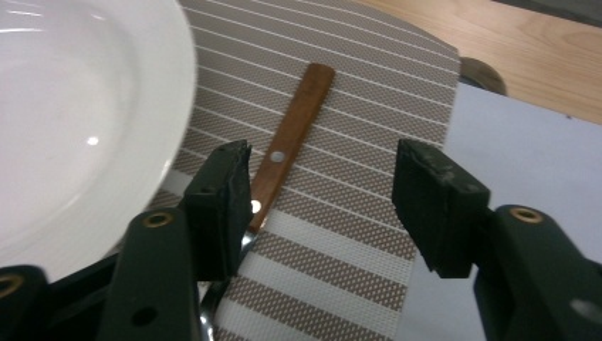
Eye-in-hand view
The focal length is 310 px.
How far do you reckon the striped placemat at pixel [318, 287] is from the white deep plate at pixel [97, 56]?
roughly 17.2 centimeters
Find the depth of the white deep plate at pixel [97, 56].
roughly 17.1 centimeters
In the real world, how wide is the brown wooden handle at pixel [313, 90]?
roughly 1.4 centimeters
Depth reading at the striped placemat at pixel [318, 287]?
roughly 13.9 centimeters
